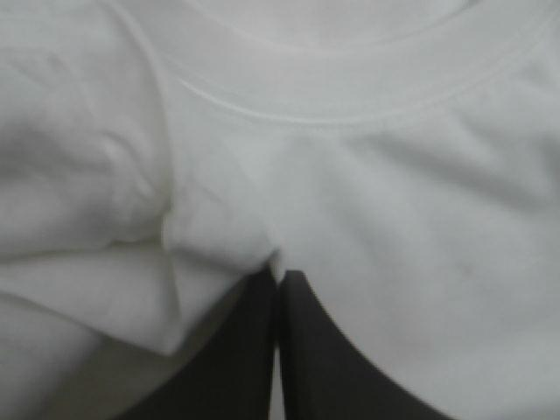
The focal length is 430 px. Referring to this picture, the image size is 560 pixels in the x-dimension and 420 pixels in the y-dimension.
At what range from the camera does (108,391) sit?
0.424 feet

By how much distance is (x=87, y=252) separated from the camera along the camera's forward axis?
12.4cm

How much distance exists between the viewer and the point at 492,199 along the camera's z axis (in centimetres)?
14.3

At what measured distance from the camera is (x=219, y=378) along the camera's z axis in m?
0.069

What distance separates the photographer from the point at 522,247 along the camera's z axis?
0.149 meters

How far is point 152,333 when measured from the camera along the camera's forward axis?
124mm

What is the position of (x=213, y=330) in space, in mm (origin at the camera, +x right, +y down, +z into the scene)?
(-19, 42, 129)

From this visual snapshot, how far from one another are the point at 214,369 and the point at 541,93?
5.02 inches

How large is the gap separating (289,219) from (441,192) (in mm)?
50

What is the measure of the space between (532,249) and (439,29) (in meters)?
0.082

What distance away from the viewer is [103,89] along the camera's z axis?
0.114 meters

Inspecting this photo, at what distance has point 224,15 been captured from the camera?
11.9cm

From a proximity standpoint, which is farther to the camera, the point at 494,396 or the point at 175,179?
the point at 494,396

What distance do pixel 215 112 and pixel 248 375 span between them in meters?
0.076

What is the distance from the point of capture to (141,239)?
0.125 m

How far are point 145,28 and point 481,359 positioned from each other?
6.08 inches

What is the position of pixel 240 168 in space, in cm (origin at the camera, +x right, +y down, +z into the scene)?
(-1.1, -0.6, 12.6)

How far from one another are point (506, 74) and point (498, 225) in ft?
0.160

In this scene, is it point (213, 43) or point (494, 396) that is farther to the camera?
point (494, 396)

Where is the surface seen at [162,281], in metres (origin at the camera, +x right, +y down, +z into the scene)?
(-0.033, 0.027, 0.125)
